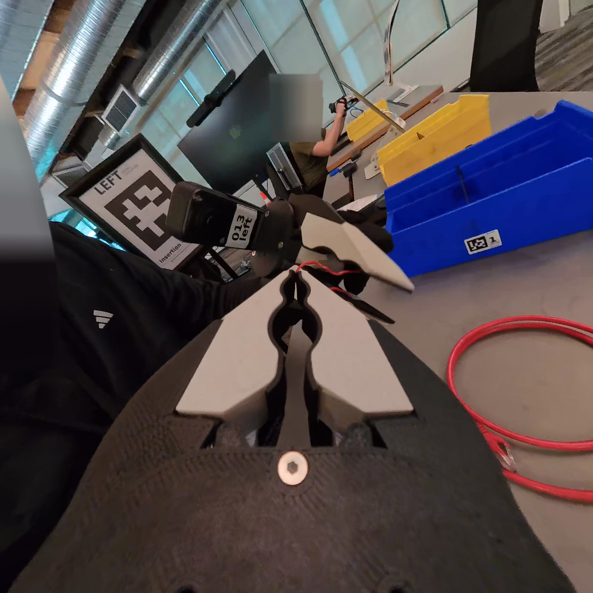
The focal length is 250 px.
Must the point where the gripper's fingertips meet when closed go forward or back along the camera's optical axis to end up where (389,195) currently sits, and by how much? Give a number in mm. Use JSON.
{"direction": "forward", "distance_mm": 398}

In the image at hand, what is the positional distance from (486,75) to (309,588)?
1858 millimetres

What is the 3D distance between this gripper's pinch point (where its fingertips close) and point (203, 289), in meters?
0.38

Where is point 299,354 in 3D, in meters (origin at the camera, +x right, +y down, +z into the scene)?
(0.006, 0.114, 0.491)

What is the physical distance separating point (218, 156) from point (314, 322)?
4.22 metres

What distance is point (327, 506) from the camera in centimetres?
4.4

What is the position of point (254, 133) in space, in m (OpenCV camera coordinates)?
(-0.561, -2.196, 3.360)

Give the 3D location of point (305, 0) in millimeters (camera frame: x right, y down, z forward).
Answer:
(126, -4252, 3570)

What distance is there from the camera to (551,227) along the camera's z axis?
32.4 centimetres

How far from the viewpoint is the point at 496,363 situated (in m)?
0.27

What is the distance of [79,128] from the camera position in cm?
426.4

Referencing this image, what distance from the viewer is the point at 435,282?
0.41 metres

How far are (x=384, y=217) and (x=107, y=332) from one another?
2.068 ft

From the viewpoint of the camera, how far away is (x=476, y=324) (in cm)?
31.9

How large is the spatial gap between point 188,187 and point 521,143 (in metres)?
0.55

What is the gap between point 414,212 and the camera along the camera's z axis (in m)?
0.55

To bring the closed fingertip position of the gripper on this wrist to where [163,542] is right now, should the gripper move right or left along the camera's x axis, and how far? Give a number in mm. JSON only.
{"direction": "left", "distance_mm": 22}

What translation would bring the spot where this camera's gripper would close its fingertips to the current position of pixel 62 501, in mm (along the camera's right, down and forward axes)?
(-245, 230, 108)

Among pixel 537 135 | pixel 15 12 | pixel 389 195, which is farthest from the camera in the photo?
pixel 15 12

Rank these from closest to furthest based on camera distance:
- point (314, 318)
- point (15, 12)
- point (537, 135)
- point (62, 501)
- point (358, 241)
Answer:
point (314, 318)
point (358, 241)
point (62, 501)
point (537, 135)
point (15, 12)

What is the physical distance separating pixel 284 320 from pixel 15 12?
3485 mm

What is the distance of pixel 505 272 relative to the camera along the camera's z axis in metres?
0.35

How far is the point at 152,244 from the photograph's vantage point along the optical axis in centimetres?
69.2

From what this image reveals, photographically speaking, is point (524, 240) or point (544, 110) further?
point (544, 110)

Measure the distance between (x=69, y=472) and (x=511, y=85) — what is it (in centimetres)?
177.9

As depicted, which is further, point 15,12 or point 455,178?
point 15,12

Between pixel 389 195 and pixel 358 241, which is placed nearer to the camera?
pixel 358 241
